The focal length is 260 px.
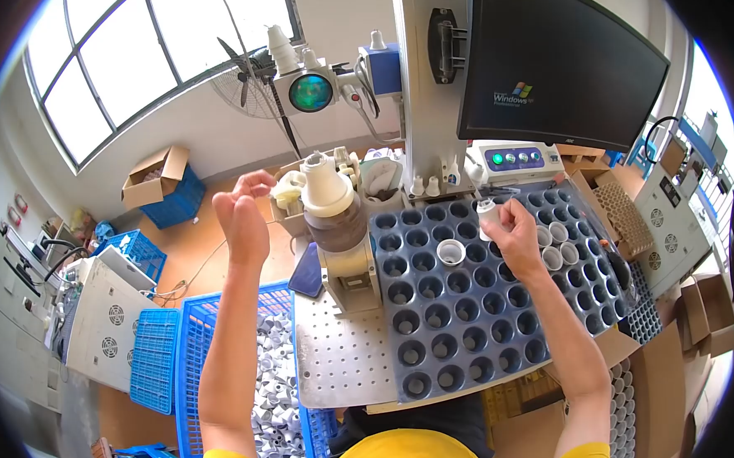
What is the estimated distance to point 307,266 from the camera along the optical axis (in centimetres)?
53.0

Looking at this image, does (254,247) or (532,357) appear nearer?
(254,247)

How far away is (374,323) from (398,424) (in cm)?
22.3

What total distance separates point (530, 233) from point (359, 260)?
10.07 inches

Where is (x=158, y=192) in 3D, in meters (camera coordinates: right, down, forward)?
(-1.680, -0.329, 1.540)

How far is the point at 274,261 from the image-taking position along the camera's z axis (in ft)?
5.58

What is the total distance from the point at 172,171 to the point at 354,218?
2.09 meters

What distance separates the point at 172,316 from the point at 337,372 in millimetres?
1174

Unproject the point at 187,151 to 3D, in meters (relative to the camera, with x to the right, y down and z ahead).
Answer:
(-1.619, -0.739, 1.823)

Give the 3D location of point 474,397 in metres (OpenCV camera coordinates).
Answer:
(0.232, 0.353, 0.421)

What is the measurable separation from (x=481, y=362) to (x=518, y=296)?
0.15m

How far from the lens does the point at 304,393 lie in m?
0.38

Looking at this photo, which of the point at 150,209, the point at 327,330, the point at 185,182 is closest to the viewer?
the point at 327,330

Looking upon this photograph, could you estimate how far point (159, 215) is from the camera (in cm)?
174.3

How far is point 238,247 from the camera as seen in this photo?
0.779 ft

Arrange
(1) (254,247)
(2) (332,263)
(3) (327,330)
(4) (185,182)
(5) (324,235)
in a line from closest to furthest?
(1) (254,247) < (5) (324,235) < (2) (332,263) < (3) (327,330) < (4) (185,182)

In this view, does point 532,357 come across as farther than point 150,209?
No

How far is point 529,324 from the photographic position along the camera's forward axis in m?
0.38

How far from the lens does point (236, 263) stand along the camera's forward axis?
242mm

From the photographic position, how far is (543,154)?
642 millimetres

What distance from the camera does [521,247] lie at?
0.31 metres

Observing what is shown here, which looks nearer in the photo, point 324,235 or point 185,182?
point 324,235

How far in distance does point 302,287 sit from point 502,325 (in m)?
0.40
